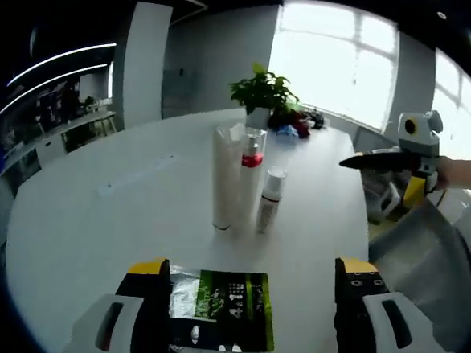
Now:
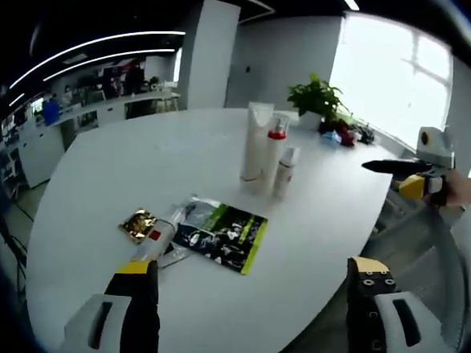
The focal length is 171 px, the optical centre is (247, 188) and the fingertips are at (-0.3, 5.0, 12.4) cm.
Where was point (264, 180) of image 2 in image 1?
[241, 217]
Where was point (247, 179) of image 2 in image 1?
[223, 228]
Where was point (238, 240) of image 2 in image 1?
[246, 315]
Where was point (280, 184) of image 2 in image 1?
[267, 221]
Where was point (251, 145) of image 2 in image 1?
[224, 181]
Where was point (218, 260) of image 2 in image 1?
[236, 350]
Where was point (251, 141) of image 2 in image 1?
[223, 177]
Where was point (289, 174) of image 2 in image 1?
[276, 208]
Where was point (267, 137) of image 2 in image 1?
[241, 166]
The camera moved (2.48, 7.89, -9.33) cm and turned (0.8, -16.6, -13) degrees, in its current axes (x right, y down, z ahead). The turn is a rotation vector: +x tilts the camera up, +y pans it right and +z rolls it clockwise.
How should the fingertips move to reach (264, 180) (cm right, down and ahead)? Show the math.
Same point in image 1: (241, 217)
Lens distortion: small
With the camera's turn undone = (241, 217) rotated by (-0.8, 16.6, 13) degrees = (284, 224)
Shift in y = 224 − 180 = 44 px
Pixels from centre = 224 − 188 = 36 px
Depth = (focal length × move down − pixels from centre × move ahead) ÷ shift = (171 × 7.89 − 36 × (-9.33)) ÷ 44 = (1349.19 − (-335.88)) ÷ 44 = 1685.07 ÷ 44 = 38.3 cm
Right of the camera = (x − centre x) × depth ÷ focal length = (264 − 247) × 38.3 ÷ 171 = 3.8 cm
Down from the camera = (y − centre y) × depth ÷ focal length = (180 − 188) × 38.3 ÷ 171 = -1.8 cm
Offset = (right, down, depth) − fingertips = (3.8, -1.8, 38.3) − (-0.3, 5.0, 12.4) = (4.1, -6.8, 25.9) cm
Between the fingers? no
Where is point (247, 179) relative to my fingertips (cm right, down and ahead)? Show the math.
Same point in image 1: (223, 228)
Lens distortion: small
With the camera's turn undone = (223, 228) rotated by (-0.8, 16.6, 13) degrees = (264, 229)
Shift in y = 229 − 179 = 50 px
Pixels from centre = 229 − 188 = 41 px
Depth = (focal length × move down − pixels from centre × move ahead) ÷ shift = (171 × 7.89 − 41 × (-9.33)) ÷ 50 = (1349.19 − (-382.53)) ÷ 50 = 1731.72 ÷ 50 = 34.6 cm
Right of the camera = (x − centre x) × depth ÷ focal length = (247 − 247) × 34.6 ÷ 171 = 0.0 cm
Down from the camera = (y − centre y) × depth ÷ focal length = (179 − 188) × 34.6 ÷ 171 = -1.8 cm
Offset = (right, down, depth) − fingertips = (0.0, -1.8, 34.6) − (-0.3, 5.0, 12.4) = (0.3, -6.8, 22.2) cm
Between the fingers? no
